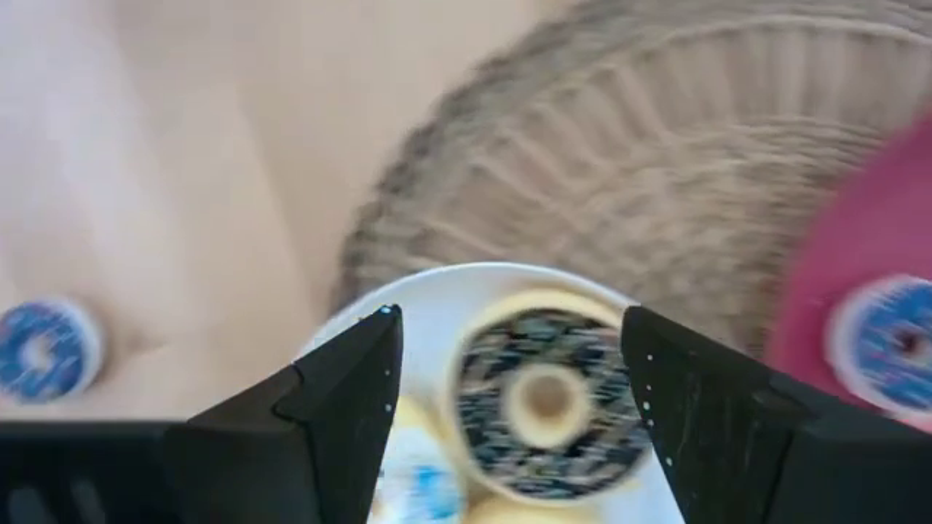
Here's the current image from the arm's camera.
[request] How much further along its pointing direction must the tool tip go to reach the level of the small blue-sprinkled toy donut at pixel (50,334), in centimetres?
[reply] 9
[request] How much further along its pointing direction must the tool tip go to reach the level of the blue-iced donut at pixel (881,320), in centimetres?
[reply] 6
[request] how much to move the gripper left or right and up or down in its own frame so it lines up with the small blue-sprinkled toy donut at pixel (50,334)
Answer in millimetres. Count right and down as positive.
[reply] [-198, 50]
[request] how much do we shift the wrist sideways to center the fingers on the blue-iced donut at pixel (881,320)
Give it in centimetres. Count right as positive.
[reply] 14
